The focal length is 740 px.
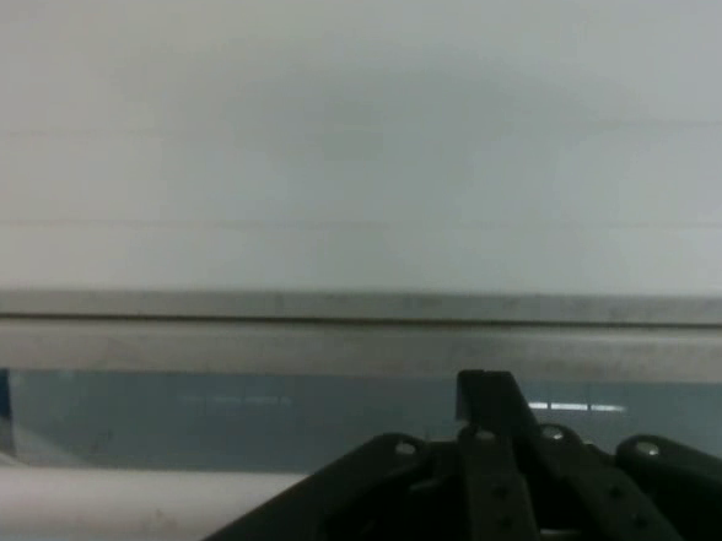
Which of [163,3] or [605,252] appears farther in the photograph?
[163,3]

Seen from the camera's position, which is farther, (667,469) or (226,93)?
(226,93)

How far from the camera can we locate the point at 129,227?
204 mm

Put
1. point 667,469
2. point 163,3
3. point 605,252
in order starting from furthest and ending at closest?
point 163,3 > point 605,252 > point 667,469

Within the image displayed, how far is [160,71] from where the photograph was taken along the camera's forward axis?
228 mm

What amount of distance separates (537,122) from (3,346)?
0.538 feet

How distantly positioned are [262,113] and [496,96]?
0.068 metres

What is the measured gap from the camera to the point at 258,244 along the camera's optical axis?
19.9cm

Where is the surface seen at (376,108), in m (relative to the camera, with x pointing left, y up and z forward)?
(-0.004, 0.047, 0.216)

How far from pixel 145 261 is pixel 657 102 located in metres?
0.148

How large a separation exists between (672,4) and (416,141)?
8.8cm

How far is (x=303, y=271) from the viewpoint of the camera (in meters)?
0.195

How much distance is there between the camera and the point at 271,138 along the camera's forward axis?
0.702 ft

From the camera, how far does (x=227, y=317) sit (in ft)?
0.670

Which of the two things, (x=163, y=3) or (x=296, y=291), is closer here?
(x=296, y=291)

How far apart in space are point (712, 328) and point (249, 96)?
0.471 feet

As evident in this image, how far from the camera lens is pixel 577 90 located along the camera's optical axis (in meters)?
0.214

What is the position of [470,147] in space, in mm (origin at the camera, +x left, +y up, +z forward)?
(-31, 34, 208)

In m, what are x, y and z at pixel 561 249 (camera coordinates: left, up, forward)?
(-0.052, 0.005, 0.192)

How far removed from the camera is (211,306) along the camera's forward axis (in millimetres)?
198

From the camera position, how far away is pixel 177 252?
200 millimetres

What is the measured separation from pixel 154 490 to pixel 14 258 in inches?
2.90

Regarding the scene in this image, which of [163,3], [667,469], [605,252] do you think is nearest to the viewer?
[667,469]
